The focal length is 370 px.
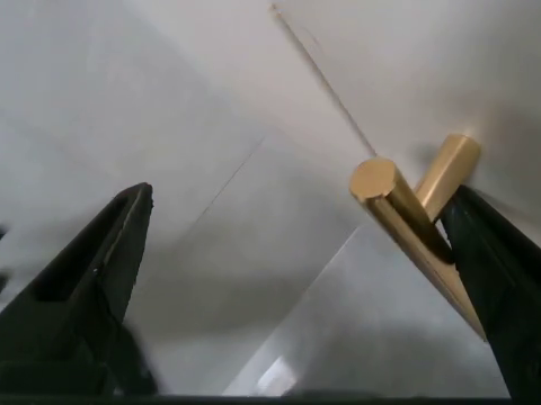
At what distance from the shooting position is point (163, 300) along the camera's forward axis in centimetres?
72.9

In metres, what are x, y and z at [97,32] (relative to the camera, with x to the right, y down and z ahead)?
(-0.218, -0.215, 0.457)

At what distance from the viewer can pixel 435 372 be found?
69.7cm

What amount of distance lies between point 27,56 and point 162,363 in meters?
0.676

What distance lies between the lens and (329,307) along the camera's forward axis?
88.5 cm

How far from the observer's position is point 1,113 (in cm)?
45.6

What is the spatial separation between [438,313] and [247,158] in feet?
1.598

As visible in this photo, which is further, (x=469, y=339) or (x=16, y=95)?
(x=469, y=339)

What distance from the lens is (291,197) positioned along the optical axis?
2.446 ft

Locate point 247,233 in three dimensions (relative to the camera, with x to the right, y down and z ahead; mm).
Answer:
(-46, 62, 739)

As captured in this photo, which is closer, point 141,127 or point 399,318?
point 141,127

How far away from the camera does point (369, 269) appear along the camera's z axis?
85.8 cm

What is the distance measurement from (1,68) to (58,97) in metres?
0.065

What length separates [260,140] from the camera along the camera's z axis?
2.110ft

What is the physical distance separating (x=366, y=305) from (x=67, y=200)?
63.9 centimetres

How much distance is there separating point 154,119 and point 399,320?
24.47 inches

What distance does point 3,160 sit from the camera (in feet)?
1.587

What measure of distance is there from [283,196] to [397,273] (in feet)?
1.036

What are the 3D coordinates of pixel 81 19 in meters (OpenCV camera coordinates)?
(-0.232, -0.225, 0.444)

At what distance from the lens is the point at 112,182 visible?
0.565m

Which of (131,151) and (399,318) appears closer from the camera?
(131,151)
